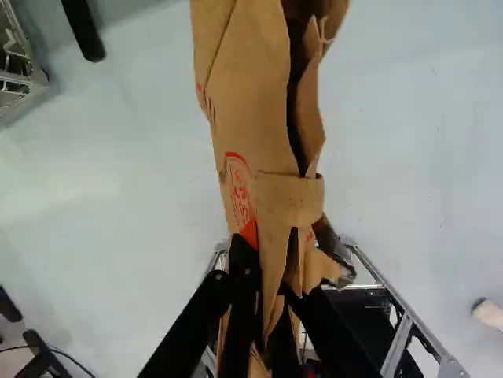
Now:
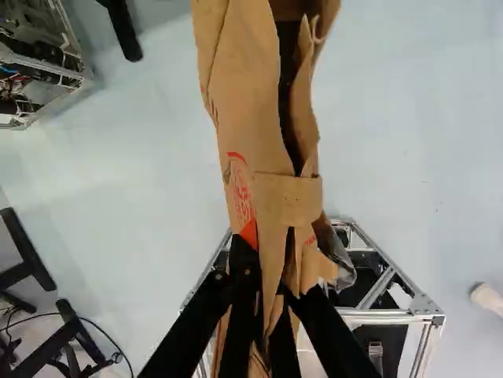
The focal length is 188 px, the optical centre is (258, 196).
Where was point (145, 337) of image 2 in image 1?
[125, 369]
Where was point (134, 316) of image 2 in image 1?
[111, 348]
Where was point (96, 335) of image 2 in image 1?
[71, 367]
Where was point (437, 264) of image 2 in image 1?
[440, 281]
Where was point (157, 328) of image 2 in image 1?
[138, 360]
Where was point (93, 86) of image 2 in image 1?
[47, 91]
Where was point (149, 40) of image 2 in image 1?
[112, 37]
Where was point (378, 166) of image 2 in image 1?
[379, 180]
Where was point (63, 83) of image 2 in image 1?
[9, 89]
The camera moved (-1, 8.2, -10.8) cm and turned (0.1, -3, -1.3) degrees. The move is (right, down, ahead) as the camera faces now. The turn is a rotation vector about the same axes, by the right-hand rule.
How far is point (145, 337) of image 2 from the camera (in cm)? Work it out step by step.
Match in image 1: (125, 369)
Lens distortion: too large to triangulate
Estimated depth ≈ 126.3 cm
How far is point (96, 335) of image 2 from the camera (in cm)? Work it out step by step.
Match in image 1: (71, 367)
Lens distortion: too large to triangulate
Estimated depth ≈ 130.7 cm
